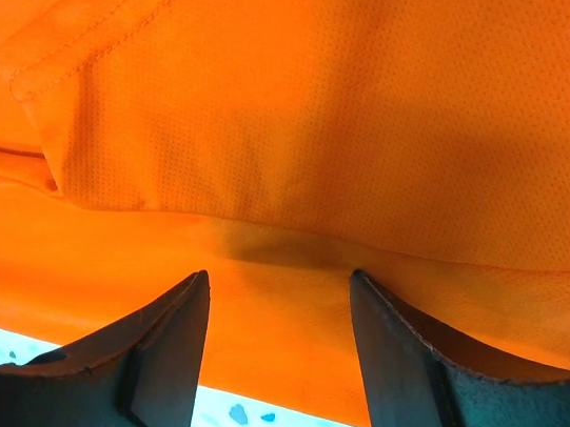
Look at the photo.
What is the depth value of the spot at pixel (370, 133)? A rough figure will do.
12cm
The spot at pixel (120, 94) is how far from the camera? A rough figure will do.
13cm
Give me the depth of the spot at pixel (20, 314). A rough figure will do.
22cm
